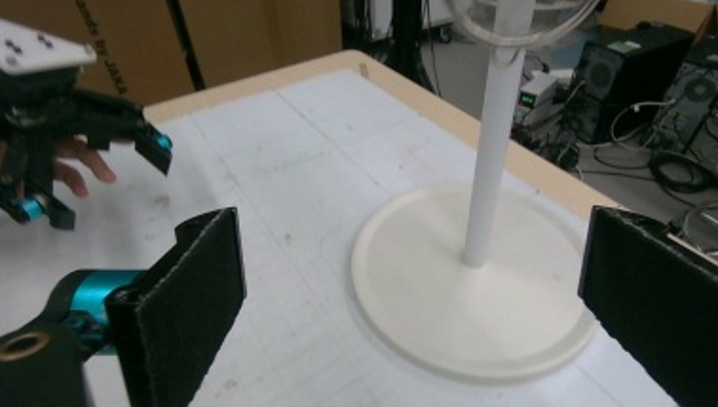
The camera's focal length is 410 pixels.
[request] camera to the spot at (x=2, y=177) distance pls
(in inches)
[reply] The depth is 11.6in.
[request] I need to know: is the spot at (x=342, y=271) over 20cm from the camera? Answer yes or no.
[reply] Yes.
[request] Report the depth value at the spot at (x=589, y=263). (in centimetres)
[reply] Its depth is about 9.3cm.
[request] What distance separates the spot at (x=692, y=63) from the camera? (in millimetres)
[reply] Close to 1361mm.
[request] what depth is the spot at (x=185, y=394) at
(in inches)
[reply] Close to 2.8in.
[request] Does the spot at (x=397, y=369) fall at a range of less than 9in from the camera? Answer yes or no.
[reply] No.
